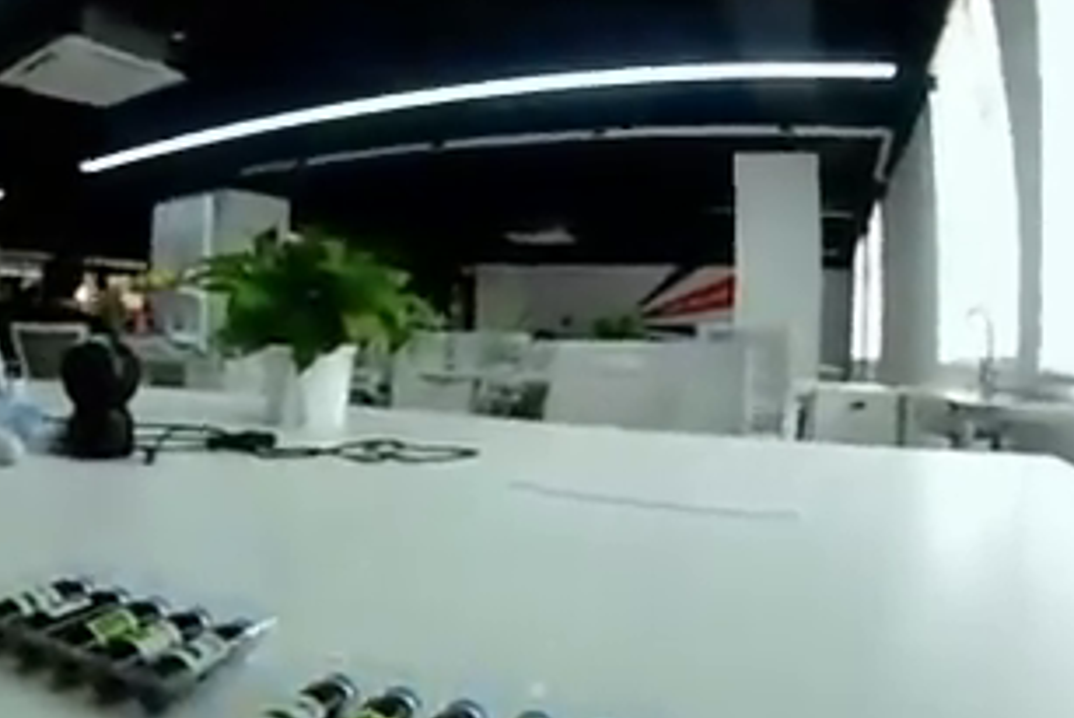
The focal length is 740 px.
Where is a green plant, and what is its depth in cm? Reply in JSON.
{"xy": [306, 292], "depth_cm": 109.8}
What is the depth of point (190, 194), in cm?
602.0
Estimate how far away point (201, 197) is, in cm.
590.6
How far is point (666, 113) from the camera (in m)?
4.974
